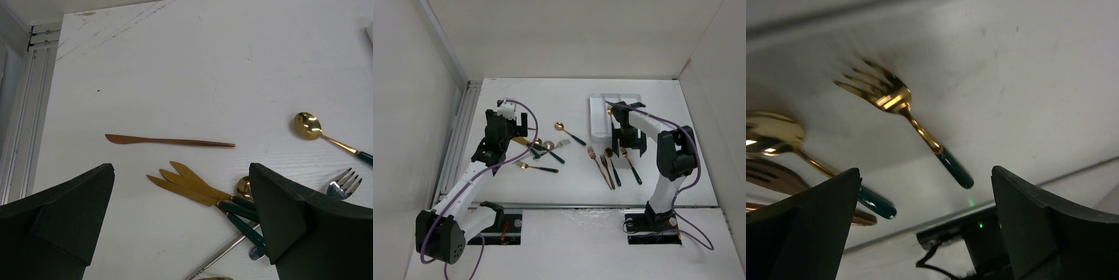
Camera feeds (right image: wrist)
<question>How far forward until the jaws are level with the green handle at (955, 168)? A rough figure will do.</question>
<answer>About 5 centimetres</answer>
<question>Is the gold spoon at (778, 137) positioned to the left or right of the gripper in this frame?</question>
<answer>Left</answer>
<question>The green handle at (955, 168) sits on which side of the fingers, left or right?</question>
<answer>Right</answer>
